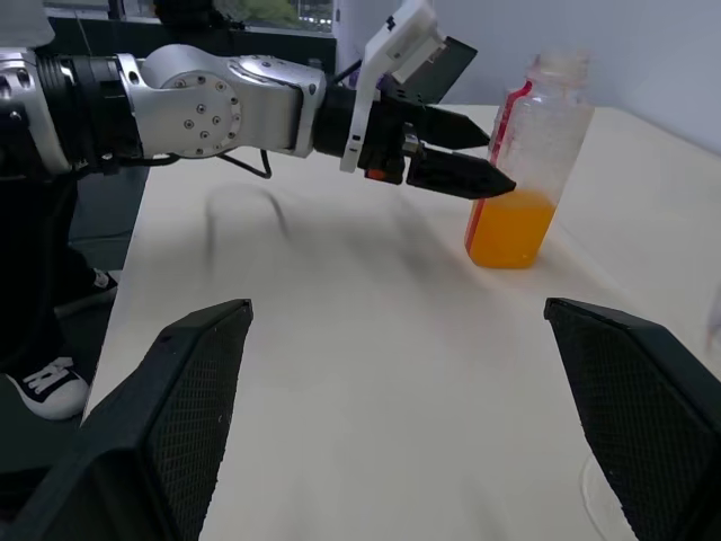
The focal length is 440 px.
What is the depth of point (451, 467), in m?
0.218
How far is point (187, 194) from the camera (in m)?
0.413
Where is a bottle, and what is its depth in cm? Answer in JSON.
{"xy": [539, 147], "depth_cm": 29.2}
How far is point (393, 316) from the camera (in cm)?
30.3
